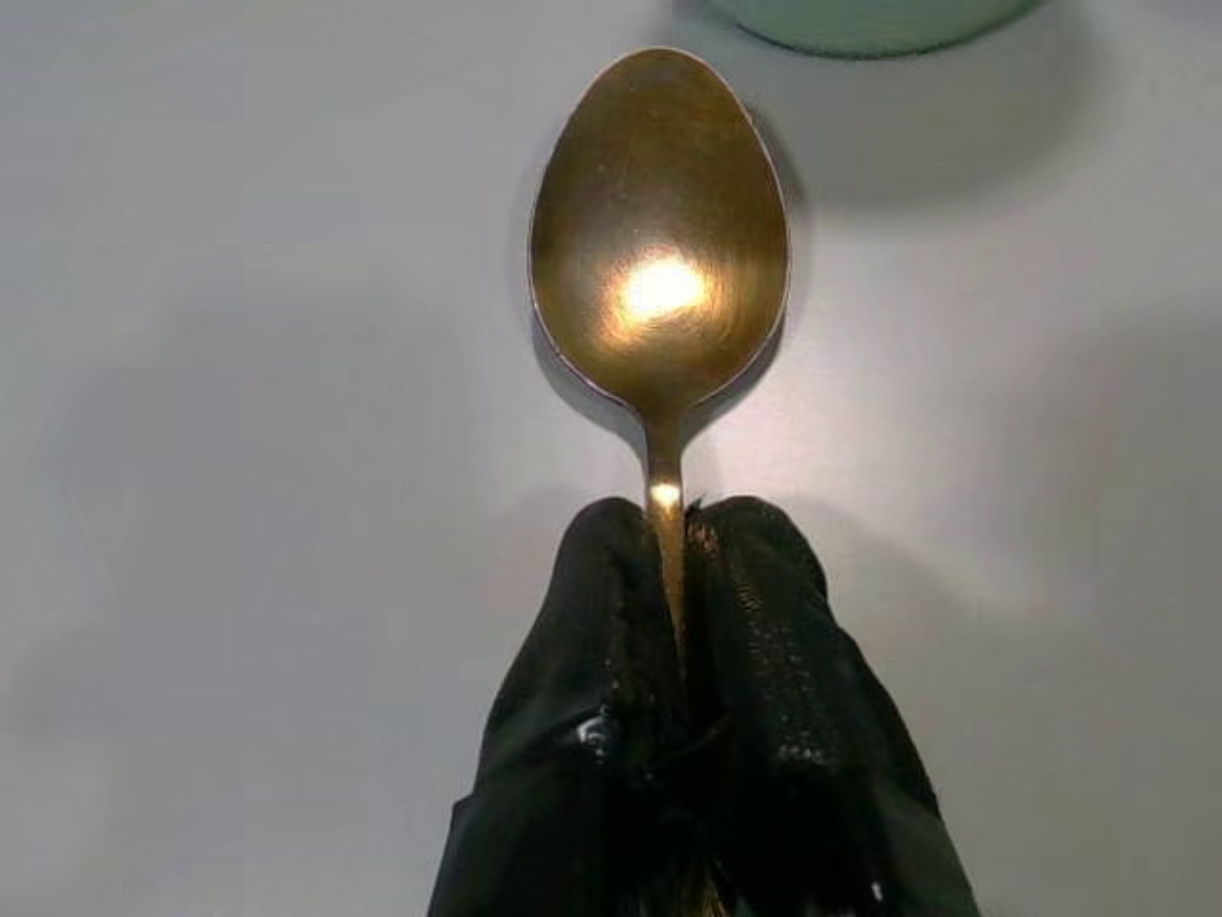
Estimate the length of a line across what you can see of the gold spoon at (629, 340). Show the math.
Physical size ≈ 3.3 cm
Edges: (535, 312), (744, 374)
Size in pixels = √((744 − 535)² + (374 − 312)²) = 218 px
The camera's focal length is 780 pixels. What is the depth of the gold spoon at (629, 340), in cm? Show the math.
Depth = focal length × physical size / size in pixels = 780 × 3.3 / 218 = 11.8 cm
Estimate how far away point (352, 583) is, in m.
0.12
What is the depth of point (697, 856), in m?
0.07
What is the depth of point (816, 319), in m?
0.12
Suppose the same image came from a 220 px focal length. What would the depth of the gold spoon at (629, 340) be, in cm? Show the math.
Depth = focal length × physical size / size in pixels = 220 × 3.3 / 218 = 3.3 cm
